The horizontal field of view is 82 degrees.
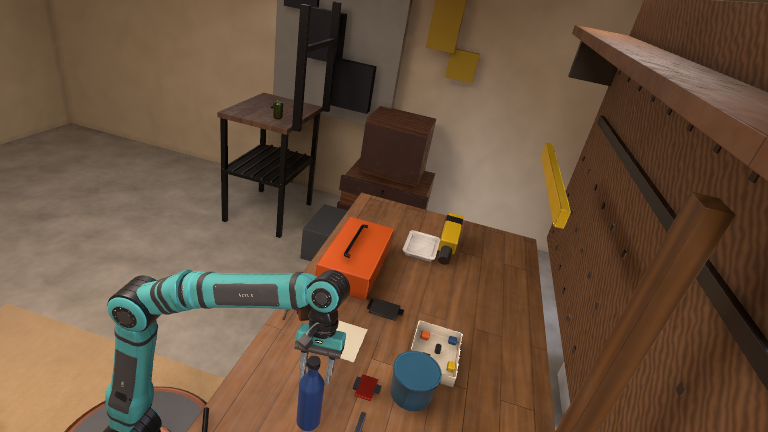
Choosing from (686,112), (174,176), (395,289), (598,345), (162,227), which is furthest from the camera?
(174,176)

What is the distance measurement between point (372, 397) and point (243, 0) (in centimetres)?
367.3

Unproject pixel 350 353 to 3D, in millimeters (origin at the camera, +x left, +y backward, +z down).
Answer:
(124, -1647, 508)

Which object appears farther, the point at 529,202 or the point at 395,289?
the point at 529,202

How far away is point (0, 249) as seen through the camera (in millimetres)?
3049

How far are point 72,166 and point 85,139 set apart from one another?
67.1cm

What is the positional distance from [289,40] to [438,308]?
2.839 m

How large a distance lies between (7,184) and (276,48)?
8.292 feet

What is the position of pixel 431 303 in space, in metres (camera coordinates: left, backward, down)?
(-0.211, -1.979, 0.389)

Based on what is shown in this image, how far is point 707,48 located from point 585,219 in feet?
2.818

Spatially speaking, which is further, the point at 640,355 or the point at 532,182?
the point at 532,182

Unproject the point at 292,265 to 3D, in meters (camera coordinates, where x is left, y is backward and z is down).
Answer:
(0.704, -3.430, 0.381)

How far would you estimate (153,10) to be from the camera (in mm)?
4155

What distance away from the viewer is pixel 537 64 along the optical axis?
3554 millimetres

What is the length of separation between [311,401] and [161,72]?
4.364m

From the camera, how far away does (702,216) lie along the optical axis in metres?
0.753

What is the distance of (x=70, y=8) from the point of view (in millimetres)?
4358

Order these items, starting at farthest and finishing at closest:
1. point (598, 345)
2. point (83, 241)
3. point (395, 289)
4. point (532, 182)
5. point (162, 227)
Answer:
point (532, 182), point (162, 227), point (83, 241), point (395, 289), point (598, 345)

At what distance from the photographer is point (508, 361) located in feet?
5.742

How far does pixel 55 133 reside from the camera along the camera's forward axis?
470.4 centimetres

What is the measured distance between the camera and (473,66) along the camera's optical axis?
359.0 centimetres

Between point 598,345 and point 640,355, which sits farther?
point 598,345

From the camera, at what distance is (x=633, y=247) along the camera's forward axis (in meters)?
1.411
